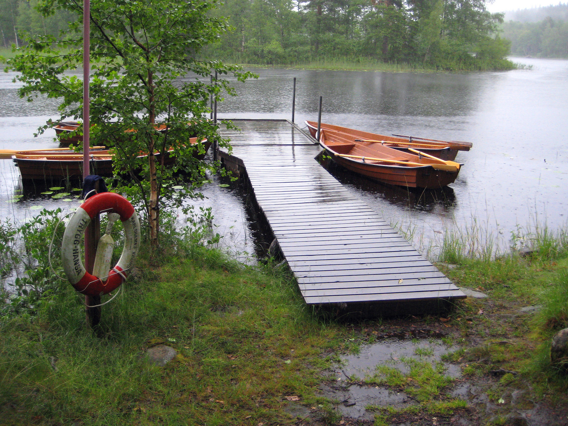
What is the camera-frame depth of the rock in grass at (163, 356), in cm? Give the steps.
Opposite edges: (146, 353), (177, 353)
Real size across the line of sight ≈ 21.6 cm
Size in pixels = 177 - 146 = 31 px
Focal length ≈ 470 px
Depth = focal length · real size / size in pixels = 470 · 21.6 / 31 = 327.5 cm
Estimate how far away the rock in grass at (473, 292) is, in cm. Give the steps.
Opposite edges: (459, 289), (487, 295)
Real size across the line of sight ≈ 27.0 cm
Size in pixels = √((487 - 459)² + (295 - 289)²) = 29 px
Depth = focal length · real size / size in pixels = 470 · 27.0 / 29 = 437.6 cm
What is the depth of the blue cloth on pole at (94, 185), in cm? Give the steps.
Opposite edges: (82, 194), (106, 186)
Real size across the line of sight ≈ 17.5 cm
Size in pixels = √((106 - 82)² + (194 - 186)²) = 25 px
Depth = focal length · real size / size in pixels = 470 · 17.5 / 25 = 329.0 cm
